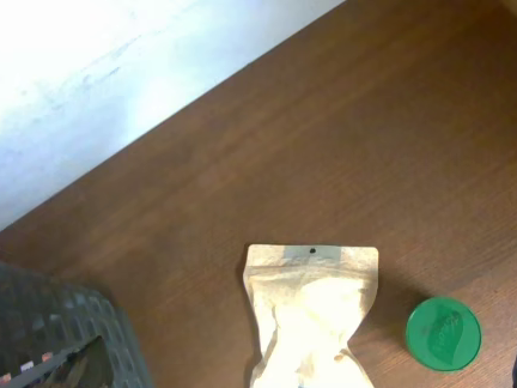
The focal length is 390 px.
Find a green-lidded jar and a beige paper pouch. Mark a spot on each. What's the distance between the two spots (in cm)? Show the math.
Green-lidded jar: pixel (443, 333), depth ~ 34.7 cm
Beige paper pouch: pixel (310, 282), depth ~ 43.1 cm
Difference in the image plane ~ 12.4 cm
Depth difference = 43.1 - 34.7 = 8.4 cm
Distance = sqrt(difference in the image plane**2 + depth difference**2) = sqrt(12.4**2 + 8.4**2) = 15.0 cm
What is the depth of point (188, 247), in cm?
50.7
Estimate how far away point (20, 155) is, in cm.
48.4
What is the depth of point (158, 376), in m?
0.47
